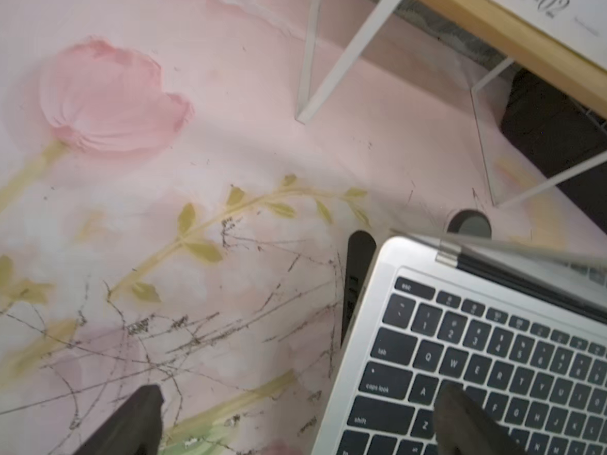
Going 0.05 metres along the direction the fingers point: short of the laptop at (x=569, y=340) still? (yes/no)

yes

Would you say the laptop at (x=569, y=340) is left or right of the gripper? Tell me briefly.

Going by the photo, right.

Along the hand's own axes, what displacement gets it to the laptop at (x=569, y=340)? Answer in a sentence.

You'd move 0.176 metres to the right, 0.087 metres down and 0.103 metres forward.

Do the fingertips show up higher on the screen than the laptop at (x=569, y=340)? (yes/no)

No.

